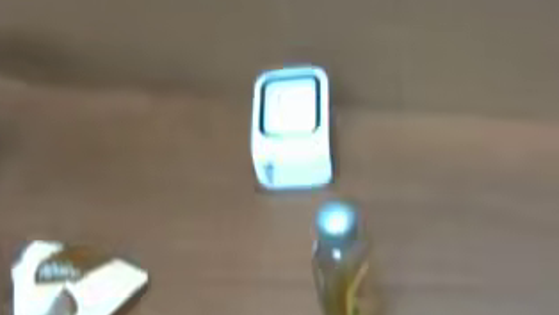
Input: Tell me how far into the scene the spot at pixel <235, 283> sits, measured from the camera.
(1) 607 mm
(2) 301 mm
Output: 1
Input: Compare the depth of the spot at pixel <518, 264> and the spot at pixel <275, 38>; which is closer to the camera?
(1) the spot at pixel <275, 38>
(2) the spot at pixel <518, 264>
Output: 2
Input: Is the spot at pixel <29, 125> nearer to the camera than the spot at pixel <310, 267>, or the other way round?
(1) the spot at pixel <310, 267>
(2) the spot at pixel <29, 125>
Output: 1
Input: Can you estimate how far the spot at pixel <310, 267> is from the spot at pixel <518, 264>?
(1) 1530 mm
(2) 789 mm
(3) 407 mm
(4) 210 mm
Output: 4
